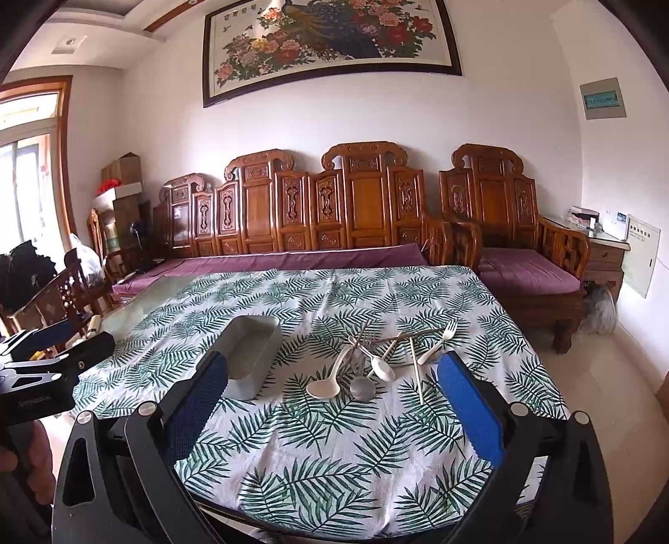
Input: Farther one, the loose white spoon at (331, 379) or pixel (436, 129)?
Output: pixel (436, 129)
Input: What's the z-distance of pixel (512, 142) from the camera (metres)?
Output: around 1.253m
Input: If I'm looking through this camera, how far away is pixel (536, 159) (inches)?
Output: around 49.0in
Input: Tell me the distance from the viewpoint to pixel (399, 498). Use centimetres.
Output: around 21.9cm
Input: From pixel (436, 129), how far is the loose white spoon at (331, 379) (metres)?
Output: around 1.554m
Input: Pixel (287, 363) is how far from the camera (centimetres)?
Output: around 49.3cm
